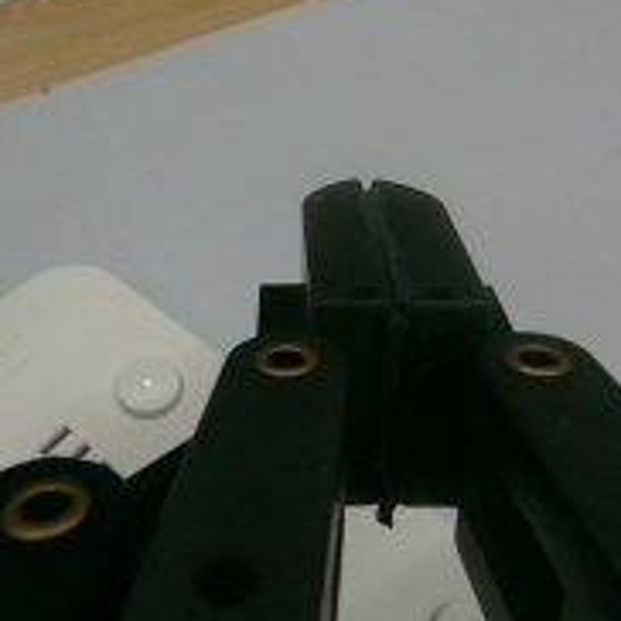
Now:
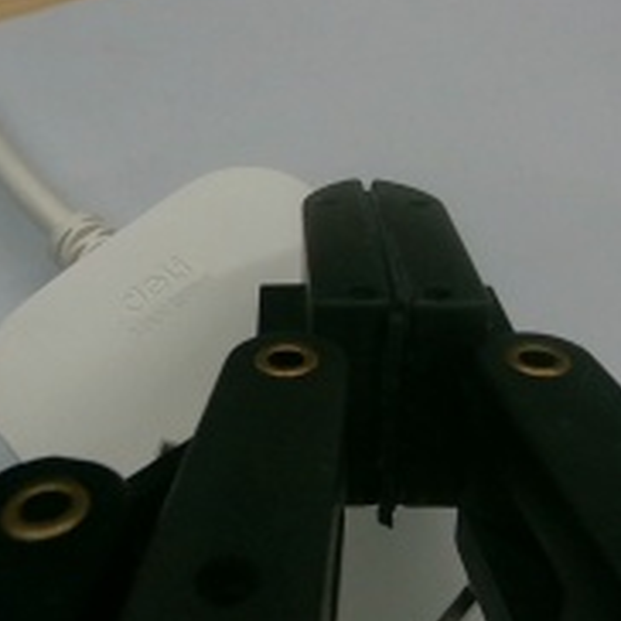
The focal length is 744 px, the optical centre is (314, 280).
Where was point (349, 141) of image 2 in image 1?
[180, 229]
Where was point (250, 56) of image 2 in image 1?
[103, 161]
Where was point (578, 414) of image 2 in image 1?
on the gripper
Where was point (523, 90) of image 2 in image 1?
[321, 180]
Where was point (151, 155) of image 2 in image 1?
[19, 249]
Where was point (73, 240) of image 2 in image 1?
out of view
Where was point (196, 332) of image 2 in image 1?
[32, 393]
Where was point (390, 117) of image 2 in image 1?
[214, 208]
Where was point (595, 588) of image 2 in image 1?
on the gripper
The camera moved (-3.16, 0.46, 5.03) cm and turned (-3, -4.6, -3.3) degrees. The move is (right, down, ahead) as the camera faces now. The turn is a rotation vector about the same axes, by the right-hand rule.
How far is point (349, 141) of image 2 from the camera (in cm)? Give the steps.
Same point in image 1: (180, 229)
Lens distortion: small
With the camera's turn undone = (180, 229) rotated by (3, 4.6, 3.3) degrees = (245, 185)
Disparity in x = 245 - 349 = -104 px
Pixels from centre = 245 - 314 = -69 px
Depth = (focal length · move right - pixels from centre · move ahead) / disparity = (744 · (-3.16) - (-69) · 5.03) / (-104) = (-2351.04 - (-347.07)) / (-104) = -2003.97 / (-104) = 19.3 cm
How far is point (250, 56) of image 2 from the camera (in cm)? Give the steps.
Same point in image 1: (103, 161)
Lens distortion: small
With the camera's turn undone = (103, 161) rotated by (3, 4.6, 3.3) degrees = (173, 113)
Disparity in x = 173 - 250 = -77 px
Pixels from centre = 173 - 314 = -141 px
Depth = (focal length · move right - pixels from centre · move ahead) / disparity = (744 · (-3.16) - (-141) · 5.03) / (-77) = (-2351.04 - (-709.23)) / (-77) = -1641.81 / (-77) = 21.3 cm
